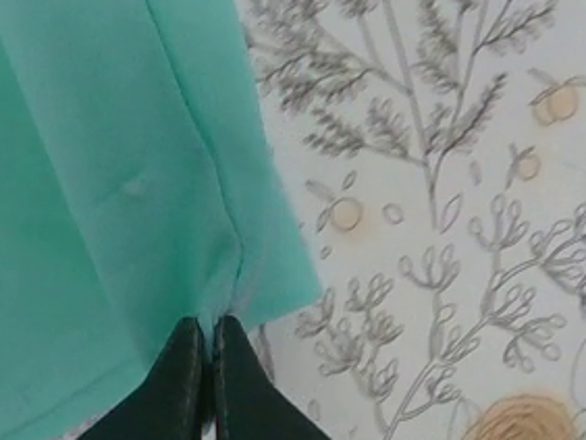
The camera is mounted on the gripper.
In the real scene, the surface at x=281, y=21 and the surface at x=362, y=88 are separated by 28 millimetres, point to point.
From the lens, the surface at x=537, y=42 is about 232 millimetres away.
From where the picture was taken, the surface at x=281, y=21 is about 214 millimetres away.
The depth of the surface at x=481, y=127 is 233 millimetres.
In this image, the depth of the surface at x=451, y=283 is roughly 241 millimetres.
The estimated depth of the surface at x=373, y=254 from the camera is 233 millimetres.
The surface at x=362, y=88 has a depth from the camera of 223 millimetres.
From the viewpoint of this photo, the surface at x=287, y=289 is 224 millimetres away.
